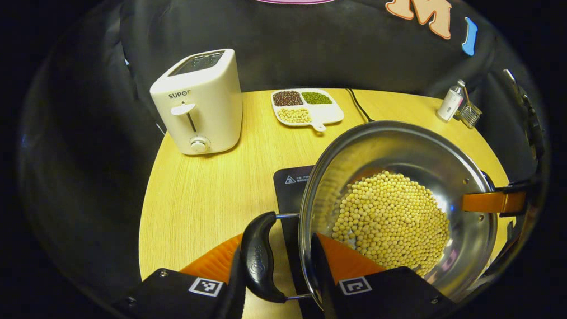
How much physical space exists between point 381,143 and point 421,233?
146 millimetres

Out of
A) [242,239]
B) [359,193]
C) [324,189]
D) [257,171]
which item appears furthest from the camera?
[257,171]

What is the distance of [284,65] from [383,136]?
35.8cm

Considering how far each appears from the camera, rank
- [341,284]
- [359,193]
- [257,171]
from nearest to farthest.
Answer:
1. [341,284]
2. [359,193]
3. [257,171]

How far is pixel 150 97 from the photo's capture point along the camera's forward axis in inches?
15.09

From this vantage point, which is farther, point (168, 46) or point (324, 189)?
point (168, 46)

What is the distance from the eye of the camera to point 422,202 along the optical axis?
0.188 metres

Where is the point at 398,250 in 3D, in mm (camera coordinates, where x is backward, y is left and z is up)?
(-149, -133, -119)

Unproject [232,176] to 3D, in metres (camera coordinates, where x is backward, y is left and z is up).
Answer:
(-0.281, 0.084, -0.032)

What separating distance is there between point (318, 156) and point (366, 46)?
0.392 meters

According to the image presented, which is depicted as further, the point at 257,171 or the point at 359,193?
the point at 257,171

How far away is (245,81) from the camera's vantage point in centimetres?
43.6

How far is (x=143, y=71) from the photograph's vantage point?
30.6 cm

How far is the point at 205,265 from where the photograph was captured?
81mm

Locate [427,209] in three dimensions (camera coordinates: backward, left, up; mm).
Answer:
(-180, -201, -78)

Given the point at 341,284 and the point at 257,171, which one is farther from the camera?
the point at 257,171

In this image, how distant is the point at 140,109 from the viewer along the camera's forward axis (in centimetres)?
38.0

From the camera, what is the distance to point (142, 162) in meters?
0.435

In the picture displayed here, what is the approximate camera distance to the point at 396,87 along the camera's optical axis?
19.53 inches

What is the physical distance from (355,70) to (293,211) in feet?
1.581

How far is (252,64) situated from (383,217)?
46.5cm

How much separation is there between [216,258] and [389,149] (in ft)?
0.746

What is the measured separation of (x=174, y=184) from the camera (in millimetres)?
263
